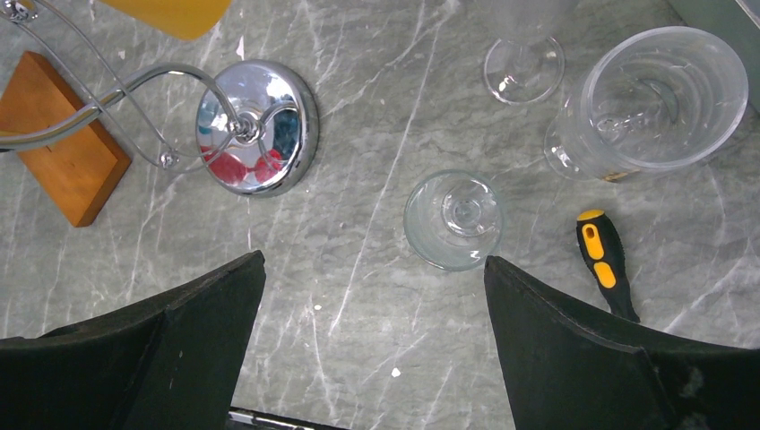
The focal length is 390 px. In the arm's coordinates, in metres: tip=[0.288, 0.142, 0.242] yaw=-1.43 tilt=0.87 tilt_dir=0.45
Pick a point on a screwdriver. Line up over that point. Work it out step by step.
Screwdriver: at (600, 245)
Going straight down, the gripper lands at: (465, 220)
Gap right in the picture ≈ 0.110 m
Gap up in the picture ≈ -0.016 m
Picture right, in the arm's axes = (cos(yaw), sin(yaw)) = (cos(-1.43), sin(-1.43)) = (0.140, -0.990)
Picture up, in the arm's axes = (-sin(yaw), cos(yaw)) = (0.990, 0.140)
Move = gap right * picture right + gap up * picture up = 0.110 * (0.140, -0.990) + (-0.016) * (0.990, 0.140) = (0.000, -0.111) m
Goal = tip + move = (0.288, 0.142) + (0.000, -0.111) = (0.288, 0.031) m
Length of the move = sqrt(0.000^2 + (-0.111)^2) = 0.111 m
Lined up to begin with (within 0.02 m)? 0.111 >= 0.02, so no
